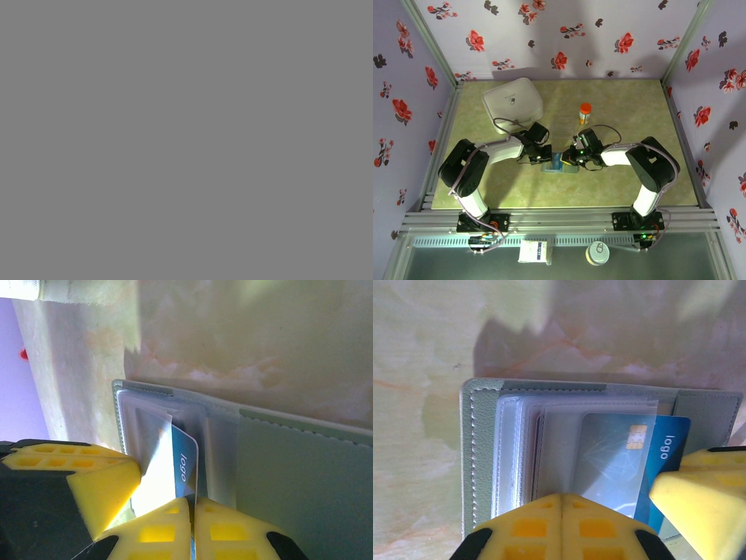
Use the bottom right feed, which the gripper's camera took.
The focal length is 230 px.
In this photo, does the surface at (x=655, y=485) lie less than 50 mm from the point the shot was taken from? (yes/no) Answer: No.
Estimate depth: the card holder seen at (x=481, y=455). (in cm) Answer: 8.4 cm.
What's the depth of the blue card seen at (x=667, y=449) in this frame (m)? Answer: 0.103 m.
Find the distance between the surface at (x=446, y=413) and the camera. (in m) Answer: 0.077 m.
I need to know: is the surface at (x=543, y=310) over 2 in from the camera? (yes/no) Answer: Yes.
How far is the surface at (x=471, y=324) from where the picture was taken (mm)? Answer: 72 mm.
